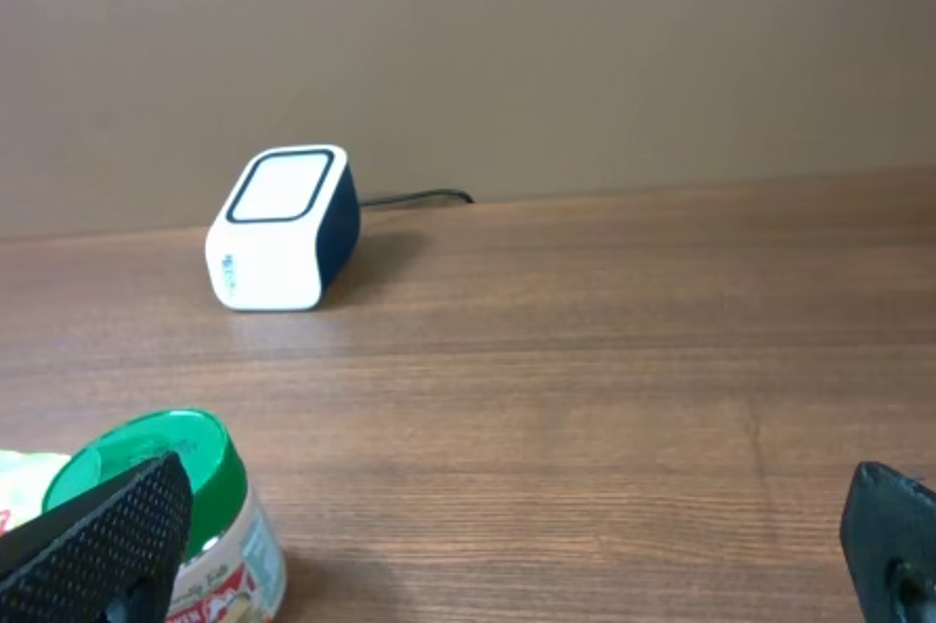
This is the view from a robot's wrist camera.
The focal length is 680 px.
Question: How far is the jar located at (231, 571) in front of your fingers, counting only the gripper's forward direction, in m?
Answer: Roughly 0.097 meters ahead of the tips.

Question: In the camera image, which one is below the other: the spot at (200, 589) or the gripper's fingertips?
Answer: In the camera image, the spot at (200, 589) is below the gripper's fingertips.

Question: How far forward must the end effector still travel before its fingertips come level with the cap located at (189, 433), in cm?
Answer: About 13.2 centimeters.

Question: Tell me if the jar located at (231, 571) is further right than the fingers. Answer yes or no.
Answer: no

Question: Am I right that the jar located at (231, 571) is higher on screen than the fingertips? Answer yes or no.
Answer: No.

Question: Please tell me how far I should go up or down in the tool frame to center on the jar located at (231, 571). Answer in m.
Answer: Move 0.135 meters down.

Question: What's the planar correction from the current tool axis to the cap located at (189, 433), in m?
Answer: Move 0.126 meters left and 0.102 meters down.

